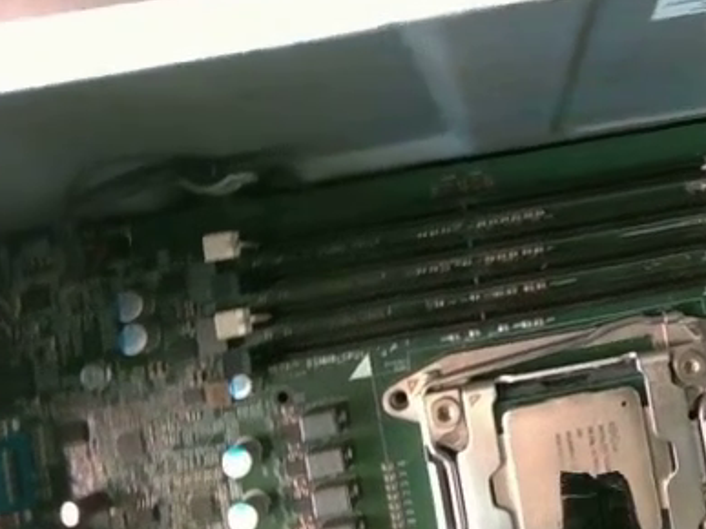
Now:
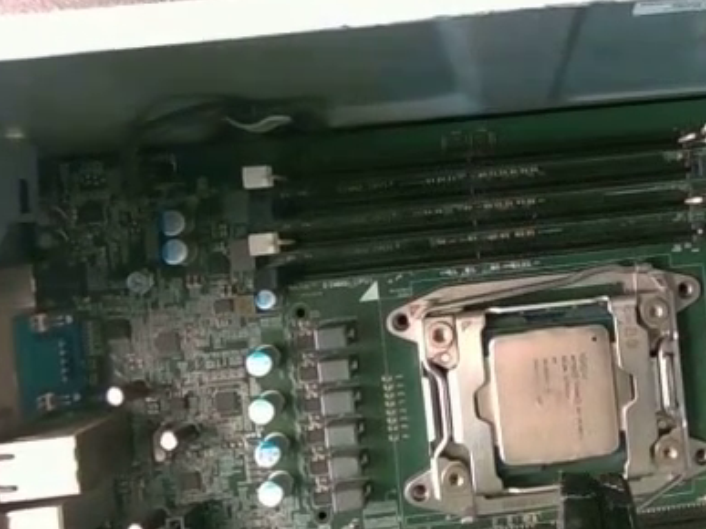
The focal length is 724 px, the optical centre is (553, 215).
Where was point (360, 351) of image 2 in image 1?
[354, 437]
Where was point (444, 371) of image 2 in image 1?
[452, 454]
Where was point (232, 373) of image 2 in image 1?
[208, 473]
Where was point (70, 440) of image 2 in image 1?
out of view
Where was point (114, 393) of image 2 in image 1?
[68, 510]
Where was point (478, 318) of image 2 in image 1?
[488, 389]
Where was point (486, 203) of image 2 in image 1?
[487, 256]
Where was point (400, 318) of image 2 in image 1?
[398, 395]
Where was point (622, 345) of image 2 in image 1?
[657, 408]
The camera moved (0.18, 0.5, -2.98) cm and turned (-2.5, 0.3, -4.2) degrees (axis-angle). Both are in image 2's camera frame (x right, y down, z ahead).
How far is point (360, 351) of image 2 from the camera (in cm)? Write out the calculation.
Match in image 1: (354, 437)
Lens distortion: small
Corrected for the turn = (354, 437) rotated by (2.5, -0.3, 4.2) degrees = (338, 388)
Parallax in y = 388 - 351 = 37 px
Pixels from centre = 388 - 215 = 173 px
Depth = (focal length * move down - pixels from centre * move ahead) / parallax = (724 * 0.5 - 173 * (-2.98)) / 37 = (362 - (-515.54)) / 37 = 877.54 / 37 = 23.7 cm
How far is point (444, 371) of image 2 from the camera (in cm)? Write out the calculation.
Match in image 1: (452, 454)
Lens distortion: small
Corrected for the turn = (452, 454) rotated by (2.5, -0.3, 4.2) degrees = (434, 412)
Parallax in y = 412 - 371 = 41 px
Pixels from centre = 412 - 215 = 197 px
Depth = (focal length * move down - pixels from centre * move ahead) / parallax = (724 * 0.5 - 197 * (-2.98)) / 41 = (362 - (-587.06)) / 41 = 949.06 / 41 = 23.1 cm
